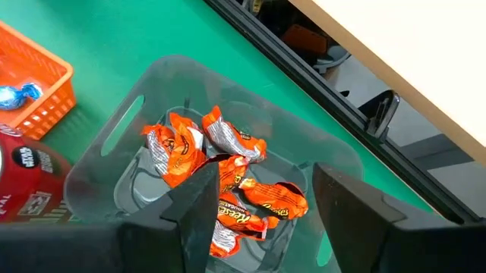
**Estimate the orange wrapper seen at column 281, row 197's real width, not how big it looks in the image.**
about 1.1 inches

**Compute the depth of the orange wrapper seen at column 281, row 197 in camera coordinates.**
about 9.3 inches

